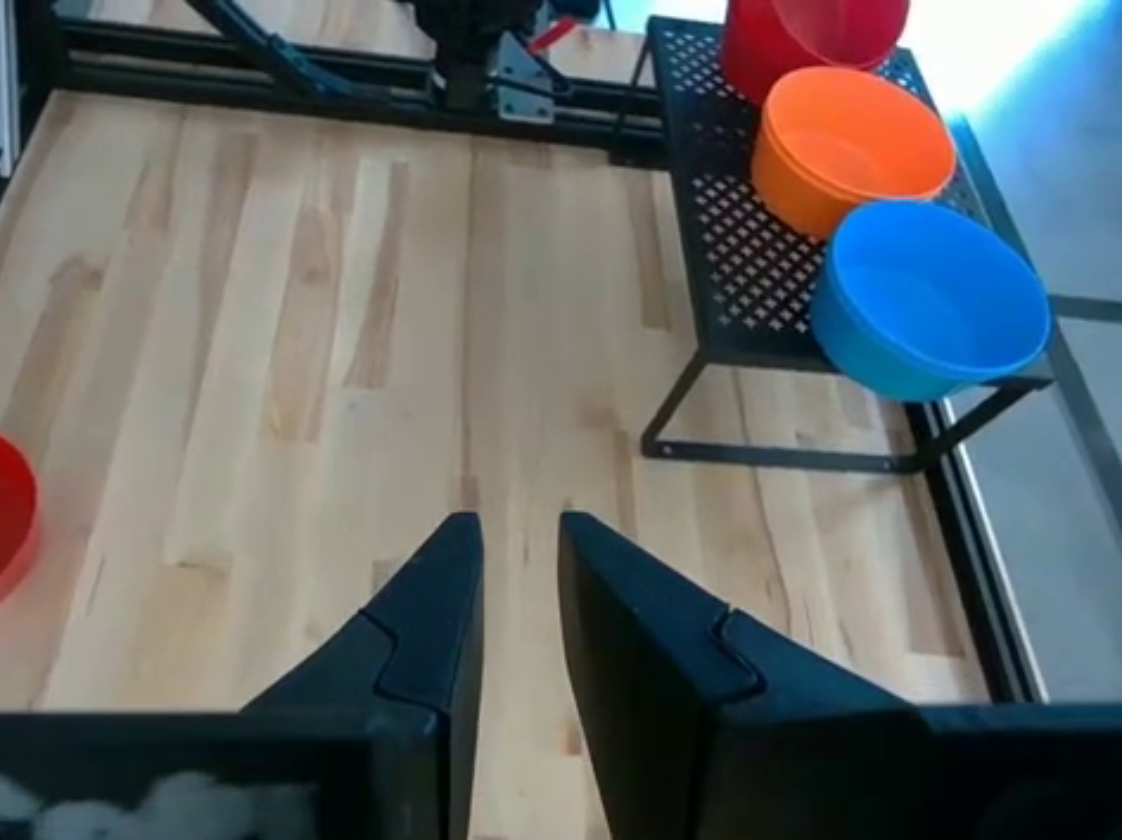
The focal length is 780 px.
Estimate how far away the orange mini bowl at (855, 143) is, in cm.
49.3
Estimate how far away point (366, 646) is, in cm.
6.8
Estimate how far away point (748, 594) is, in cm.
51.4
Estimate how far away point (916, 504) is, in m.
0.564
